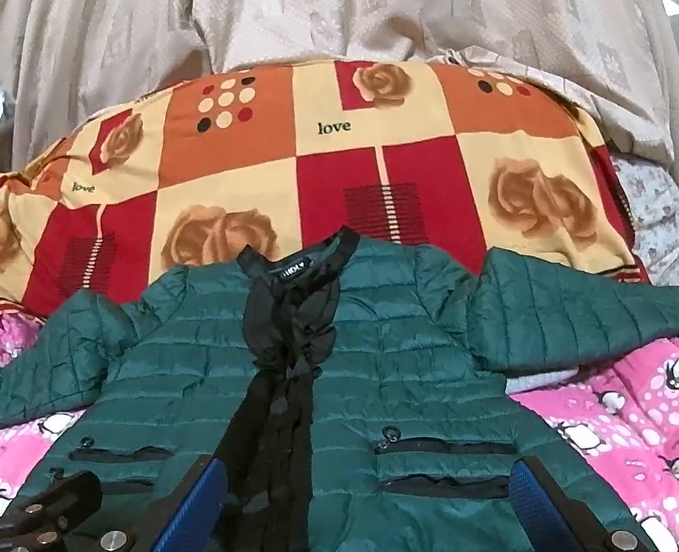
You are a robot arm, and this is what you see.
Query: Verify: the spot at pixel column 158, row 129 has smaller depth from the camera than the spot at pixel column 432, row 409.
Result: no
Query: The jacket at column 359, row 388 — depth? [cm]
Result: Depth: 34.9 cm.
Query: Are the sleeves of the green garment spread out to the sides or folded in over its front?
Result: spread out to the sides
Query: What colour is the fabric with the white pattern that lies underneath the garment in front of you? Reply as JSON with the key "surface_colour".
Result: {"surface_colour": "pink"}
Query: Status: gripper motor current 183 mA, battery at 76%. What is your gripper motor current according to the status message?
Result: The gripper motor current is 183 mA.
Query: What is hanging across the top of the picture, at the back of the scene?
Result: a beige curtain or draped cloth
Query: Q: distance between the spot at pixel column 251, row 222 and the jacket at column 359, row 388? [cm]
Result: 34.4 cm or so.
